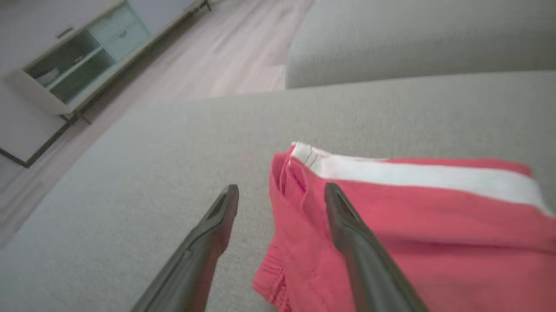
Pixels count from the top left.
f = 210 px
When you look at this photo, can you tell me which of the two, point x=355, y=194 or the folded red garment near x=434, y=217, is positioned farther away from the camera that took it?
point x=355, y=194

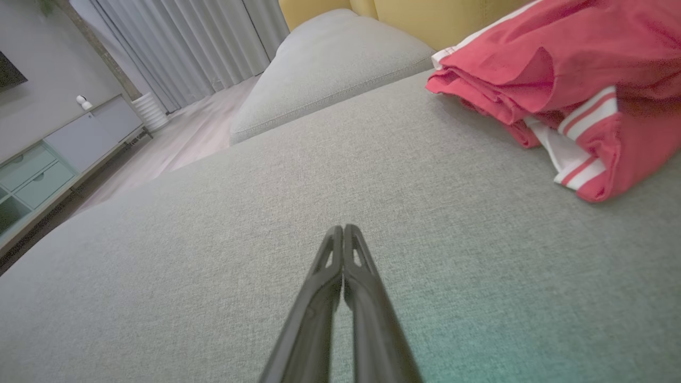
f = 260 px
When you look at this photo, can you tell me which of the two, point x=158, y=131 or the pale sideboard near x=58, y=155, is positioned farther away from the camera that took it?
point x=158, y=131

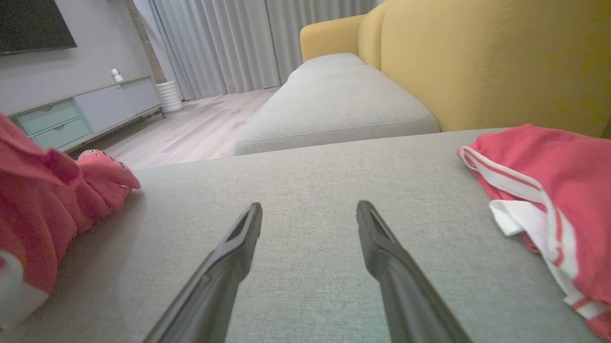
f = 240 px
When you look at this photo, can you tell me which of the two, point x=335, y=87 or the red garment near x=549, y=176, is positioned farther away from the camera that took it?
point x=335, y=87

